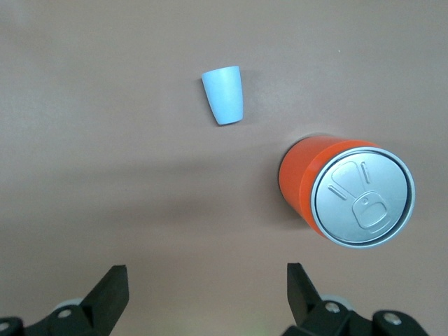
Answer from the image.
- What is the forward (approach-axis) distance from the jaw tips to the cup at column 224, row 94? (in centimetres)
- about 37.9 cm
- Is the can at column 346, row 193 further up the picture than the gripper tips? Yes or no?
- yes
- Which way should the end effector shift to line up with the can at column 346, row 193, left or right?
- right
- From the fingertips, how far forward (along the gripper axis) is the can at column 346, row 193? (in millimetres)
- about 254 mm
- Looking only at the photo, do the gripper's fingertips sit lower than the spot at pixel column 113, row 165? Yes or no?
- yes
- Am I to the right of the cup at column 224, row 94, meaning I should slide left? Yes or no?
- no
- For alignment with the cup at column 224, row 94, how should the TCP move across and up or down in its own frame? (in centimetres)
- right 1.2 cm, up 16.0 cm
